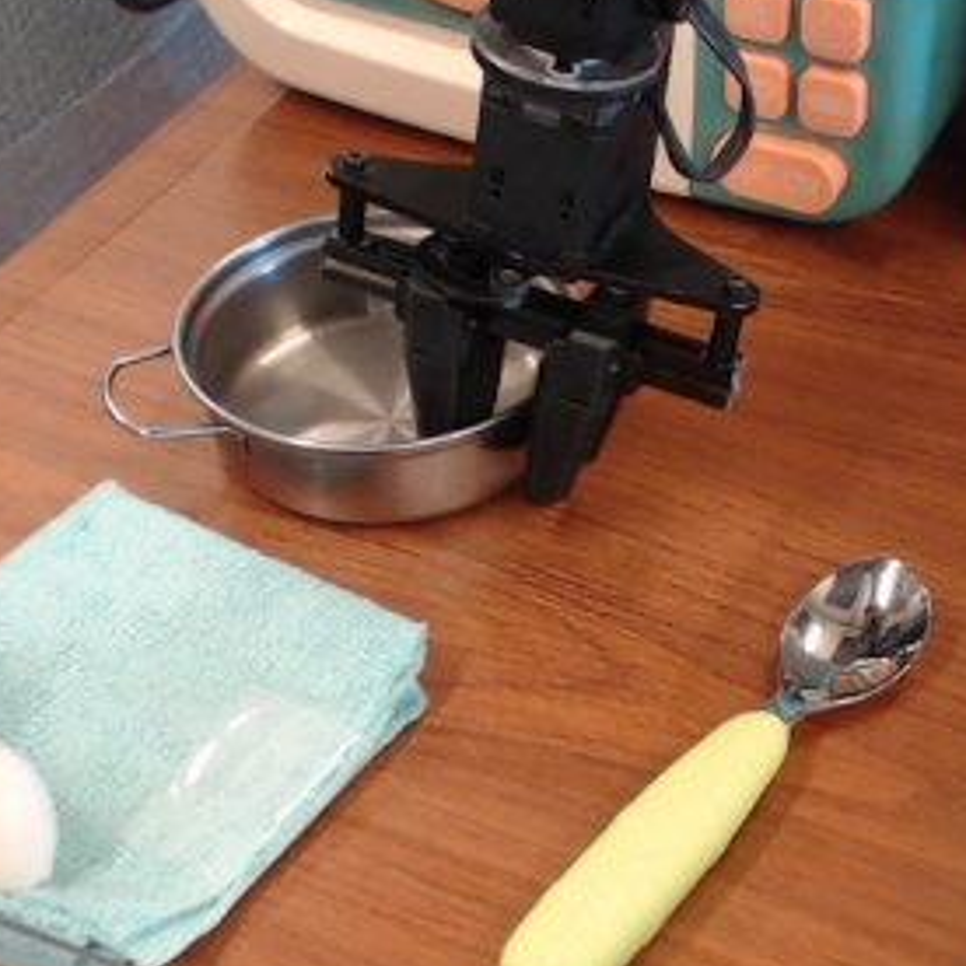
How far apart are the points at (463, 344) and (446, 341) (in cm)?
1.0
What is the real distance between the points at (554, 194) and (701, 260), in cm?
3.9
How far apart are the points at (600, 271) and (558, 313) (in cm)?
2.1
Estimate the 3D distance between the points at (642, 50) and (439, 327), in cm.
7.9
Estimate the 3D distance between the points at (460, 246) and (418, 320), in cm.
1.9
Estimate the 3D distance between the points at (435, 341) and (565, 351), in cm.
3.2
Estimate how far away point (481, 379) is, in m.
0.52
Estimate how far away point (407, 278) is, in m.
0.48
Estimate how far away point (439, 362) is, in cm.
49.0
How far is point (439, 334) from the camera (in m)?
0.48
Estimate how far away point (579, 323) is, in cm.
48.2
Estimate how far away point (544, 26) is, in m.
0.43
